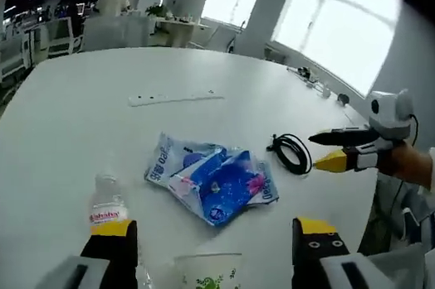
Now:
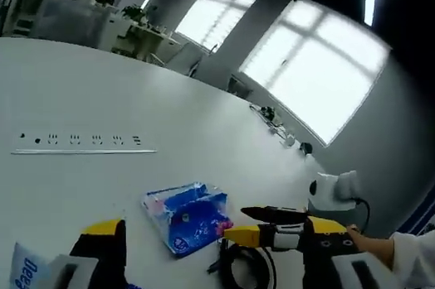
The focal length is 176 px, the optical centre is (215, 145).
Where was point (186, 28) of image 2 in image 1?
[211, 12]
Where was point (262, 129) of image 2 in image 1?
[301, 86]
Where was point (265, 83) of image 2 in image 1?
[298, 47]
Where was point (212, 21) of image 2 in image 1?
[233, 0]
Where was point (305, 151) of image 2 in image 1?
[343, 102]
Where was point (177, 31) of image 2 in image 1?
[203, 16]
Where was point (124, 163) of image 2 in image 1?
[209, 103]
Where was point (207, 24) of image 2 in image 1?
[229, 4]
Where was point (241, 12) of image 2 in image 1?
out of view
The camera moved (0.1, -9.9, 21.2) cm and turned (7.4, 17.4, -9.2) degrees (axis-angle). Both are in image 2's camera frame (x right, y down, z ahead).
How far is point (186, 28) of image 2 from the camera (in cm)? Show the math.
Same point in image 1: (211, 12)
Lens distortion: too large to triangulate
Depth by eye ≈ 346.5 cm
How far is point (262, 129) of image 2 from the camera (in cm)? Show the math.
Same point in image 1: (301, 86)
Lens distortion: too large to triangulate
Depth by eye ≈ 102.5 cm
